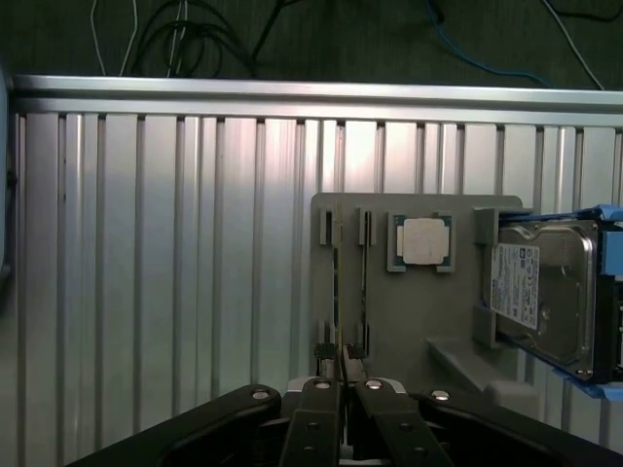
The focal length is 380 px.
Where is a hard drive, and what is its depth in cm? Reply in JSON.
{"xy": [550, 292], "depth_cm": 26.5}
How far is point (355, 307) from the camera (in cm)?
37.5
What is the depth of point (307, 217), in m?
0.383
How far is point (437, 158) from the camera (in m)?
0.383
